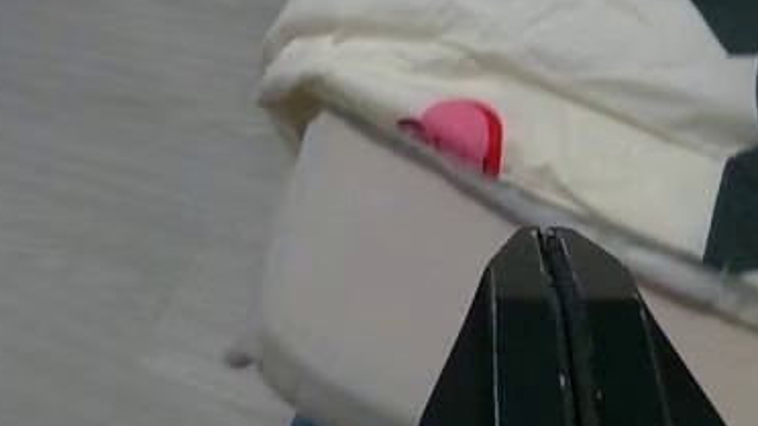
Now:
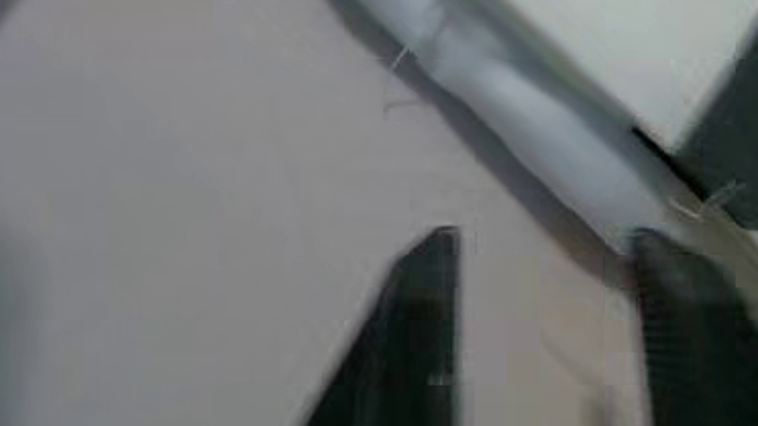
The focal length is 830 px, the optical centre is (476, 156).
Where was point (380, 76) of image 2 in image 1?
hidden
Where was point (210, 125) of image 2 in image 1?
hidden
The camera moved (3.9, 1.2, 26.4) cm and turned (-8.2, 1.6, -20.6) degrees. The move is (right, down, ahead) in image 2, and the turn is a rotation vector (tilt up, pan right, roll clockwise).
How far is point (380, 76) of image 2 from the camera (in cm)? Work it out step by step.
Same point in image 1: hidden, so can't triangulate
Depth: about 16.1 cm
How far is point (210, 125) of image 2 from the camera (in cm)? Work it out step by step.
Same point in image 1: hidden, so can't triangulate
Depth: about 16.1 cm
